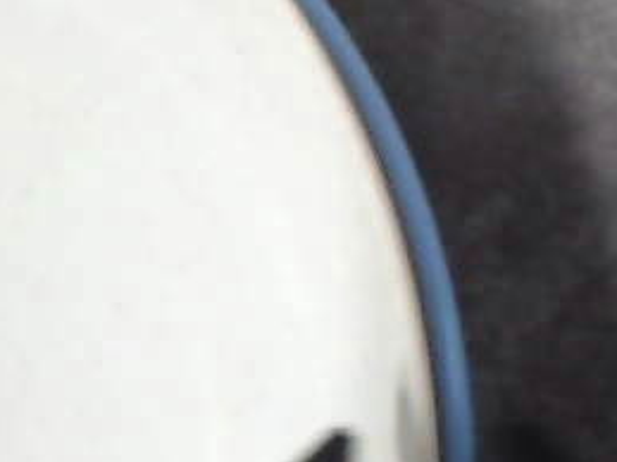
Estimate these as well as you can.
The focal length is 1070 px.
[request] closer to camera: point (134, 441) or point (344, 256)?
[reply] Point (344, 256)
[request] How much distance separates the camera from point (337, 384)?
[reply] About 13.1cm
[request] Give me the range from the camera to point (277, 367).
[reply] About 13.8cm
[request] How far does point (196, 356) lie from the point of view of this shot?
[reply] About 14.6cm
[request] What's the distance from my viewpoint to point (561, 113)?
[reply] About 13.8cm
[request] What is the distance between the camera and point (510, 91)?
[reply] About 14.2cm
